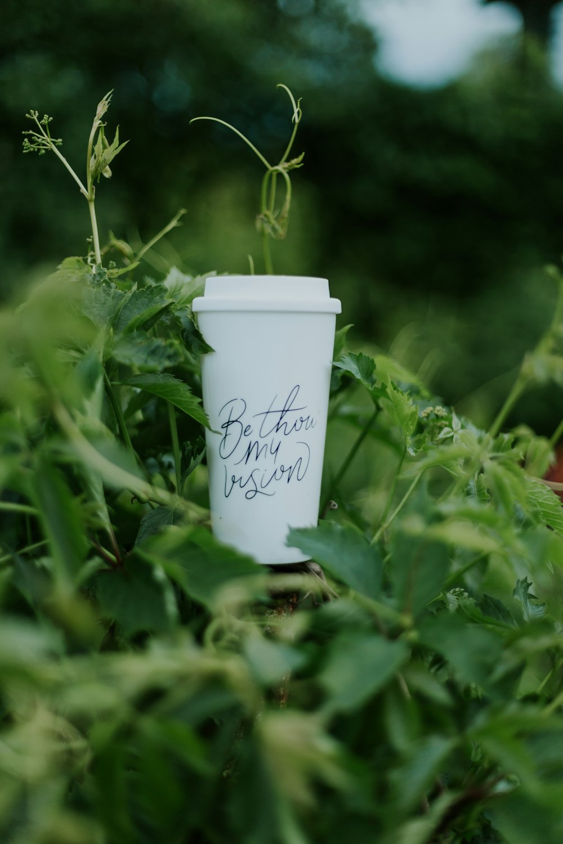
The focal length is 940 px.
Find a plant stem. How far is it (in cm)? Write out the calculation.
Location: (93, 189)
Endpoints: (96, 115), (96, 263)
Size in pixels = 263 − 115 = 148 px
Real size ≈ 9.6 cm
Distance from the camera = focal length × real size ÷ size in pixels = 940 × 9.6 ÷ 148 = 61.0 cm
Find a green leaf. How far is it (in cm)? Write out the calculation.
Location: (59, 520)
Endpoints: (42, 456), (72, 580)
Size in pixels = √((72 − 42)² + (580 − 456)²) = 128 px
Real size ≈ 6.0 cm
Distance from the camera = focal length × real size ÷ size in pixels = 940 × 6.0 ÷ 128 = 44.1 cm
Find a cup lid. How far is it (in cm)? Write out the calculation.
Location: (266, 293)
Endpoints: (197, 297), (338, 300)
Size in pixels = √((338 − 197)² + (300 − 297)²) = 141 px
Real size ≈ 8.7 cm
Distance from the camera = focal length × real size ÷ size in pixels = 940 × 8.7 ÷ 141 = 58.0 cm
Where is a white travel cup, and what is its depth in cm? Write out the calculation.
Location: (266, 407)
Endpoints: (263, 561), (268, 275)
Size in pixels = √((268 − 263)² + (561 − 275)²) = 286 px
Real size ≈ 17.8 cm
Distance from the camera = focal length × real size ÷ size in pixels = 940 × 17.8 ÷ 286 = 58.5 cm
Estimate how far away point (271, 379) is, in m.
0.575
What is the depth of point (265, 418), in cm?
57.7
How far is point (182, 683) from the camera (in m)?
0.427
